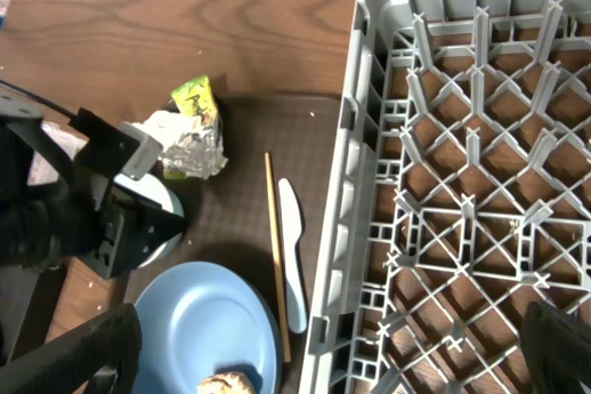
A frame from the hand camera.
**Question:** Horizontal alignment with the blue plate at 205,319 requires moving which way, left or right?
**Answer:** Left

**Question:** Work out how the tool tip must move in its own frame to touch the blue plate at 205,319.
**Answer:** Left 15.3 centimeters, down 24.2 centimeters, forward 26.6 centimeters

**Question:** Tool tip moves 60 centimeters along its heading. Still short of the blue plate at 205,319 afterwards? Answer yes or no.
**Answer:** No

